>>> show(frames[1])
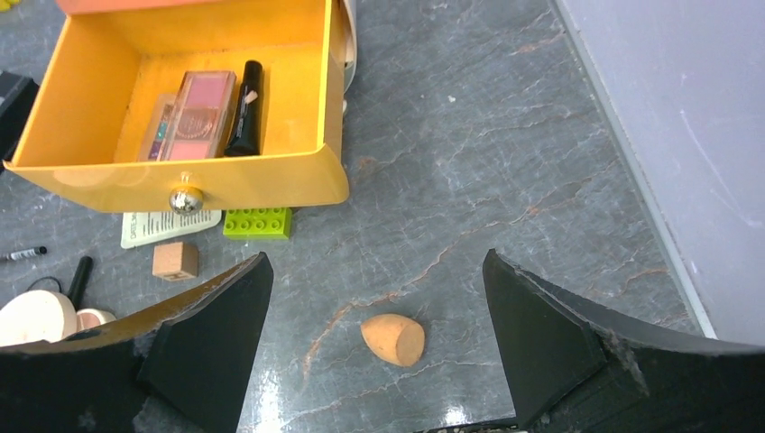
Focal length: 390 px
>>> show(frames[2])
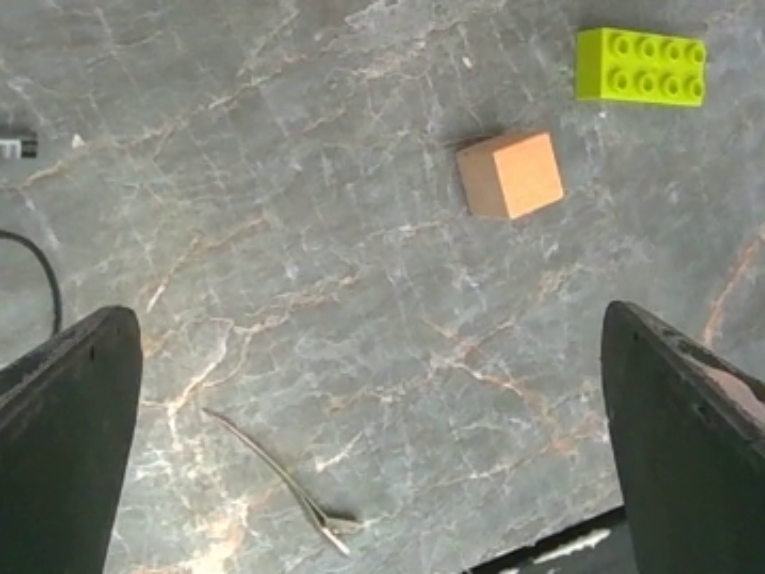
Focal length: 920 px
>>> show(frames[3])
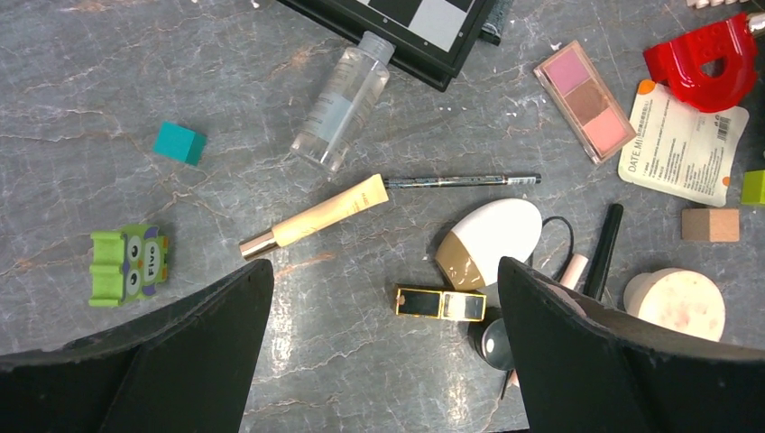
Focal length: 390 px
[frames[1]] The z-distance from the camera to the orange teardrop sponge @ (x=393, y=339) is 0.314 meters.
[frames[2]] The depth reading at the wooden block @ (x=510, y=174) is 0.379 meters.
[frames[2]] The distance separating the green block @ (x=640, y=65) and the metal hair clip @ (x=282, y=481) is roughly 0.243 meters.
